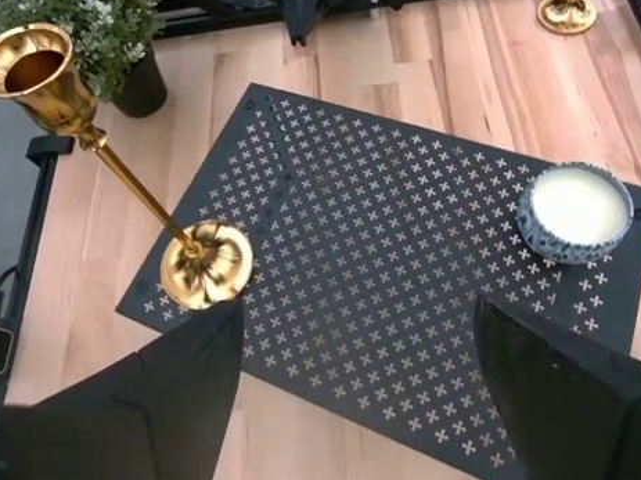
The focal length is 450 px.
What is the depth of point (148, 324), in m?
0.311
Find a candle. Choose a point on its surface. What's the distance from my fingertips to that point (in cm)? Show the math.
Where the fingertips would meet: at (363, 313), depth ≈ 10.9 cm
Candle: at (580, 208), depth ≈ 27.0 cm
Forward = object depth - fingertip depth = 27.0 - 10.9 = 16.1 cm
Right of the fingertips ≈ 14.8 cm
Down from the fingertips ≈ -3.6 cm
Total distance = sqrt(forward^2 + right^2 + down^2) = sqrt(16.1^2 + 14.8^2 + (-3.6)^2) = 22.2 cm
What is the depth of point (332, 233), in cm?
32.1
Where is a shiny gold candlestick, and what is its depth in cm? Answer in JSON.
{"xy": [24, 68], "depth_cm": 15.7}
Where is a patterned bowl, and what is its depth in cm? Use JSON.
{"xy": [568, 242], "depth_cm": 26.1}
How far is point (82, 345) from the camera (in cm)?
45.6
